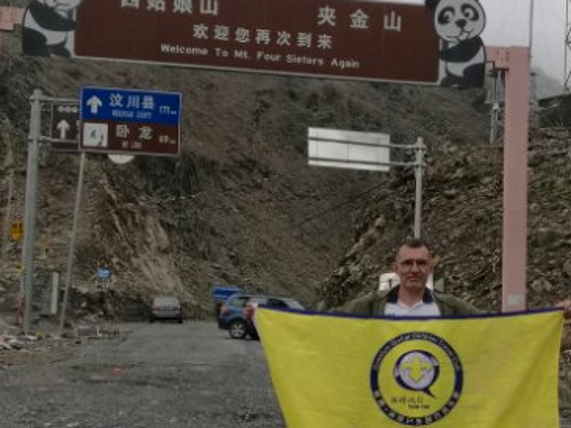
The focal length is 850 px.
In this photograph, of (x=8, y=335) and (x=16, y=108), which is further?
(x=16, y=108)

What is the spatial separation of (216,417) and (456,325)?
6.60 meters

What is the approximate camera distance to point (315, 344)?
4328 mm

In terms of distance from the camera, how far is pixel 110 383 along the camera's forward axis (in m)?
13.5

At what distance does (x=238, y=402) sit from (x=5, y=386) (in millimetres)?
3576

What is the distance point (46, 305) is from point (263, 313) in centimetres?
3500

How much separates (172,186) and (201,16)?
6540 centimetres

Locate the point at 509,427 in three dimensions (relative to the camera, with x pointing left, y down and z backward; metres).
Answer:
(-1.13, 1.08, -4.23)

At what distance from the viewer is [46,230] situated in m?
44.3

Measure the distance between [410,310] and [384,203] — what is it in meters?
31.1

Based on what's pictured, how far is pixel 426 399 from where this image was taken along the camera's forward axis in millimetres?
4184

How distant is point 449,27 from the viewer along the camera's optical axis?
13.6 metres

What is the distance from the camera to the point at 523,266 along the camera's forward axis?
13.0 metres

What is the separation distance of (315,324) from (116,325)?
36082 mm

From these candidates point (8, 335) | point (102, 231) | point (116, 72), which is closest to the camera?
point (8, 335)

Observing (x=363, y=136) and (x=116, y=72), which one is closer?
(x=363, y=136)

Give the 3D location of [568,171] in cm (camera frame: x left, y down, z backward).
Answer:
(-775, -118, -2297)

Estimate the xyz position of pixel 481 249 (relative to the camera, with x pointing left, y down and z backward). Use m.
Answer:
(-5.54, 1.00, -23.87)

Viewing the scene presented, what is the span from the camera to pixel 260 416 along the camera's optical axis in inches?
414

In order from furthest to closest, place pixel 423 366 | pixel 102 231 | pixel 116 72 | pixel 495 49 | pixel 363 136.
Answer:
pixel 116 72
pixel 102 231
pixel 363 136
pixel 495 49
pixel 423 366

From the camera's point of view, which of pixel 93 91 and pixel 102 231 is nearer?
pixel 93 91

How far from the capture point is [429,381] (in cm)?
420

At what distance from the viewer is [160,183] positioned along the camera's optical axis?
77.9 meters
